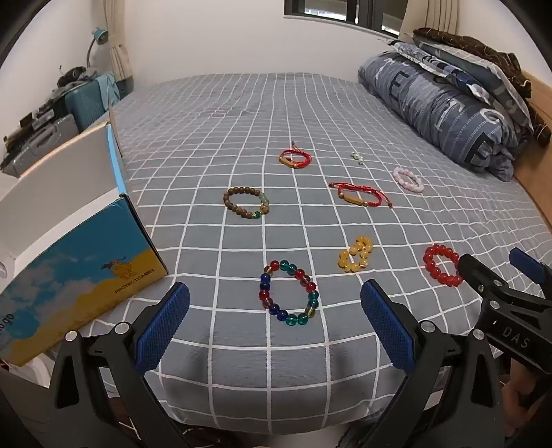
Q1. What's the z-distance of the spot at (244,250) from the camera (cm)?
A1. Approximately 23.2 centimeters

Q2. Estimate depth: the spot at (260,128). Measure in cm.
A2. Approximately 50.5 centimeters

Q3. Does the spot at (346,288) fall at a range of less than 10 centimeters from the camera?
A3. No

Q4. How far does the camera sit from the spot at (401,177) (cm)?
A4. Approximately 36.1 centimeters

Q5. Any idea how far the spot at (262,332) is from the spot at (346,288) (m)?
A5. Approximately 0.094 meters

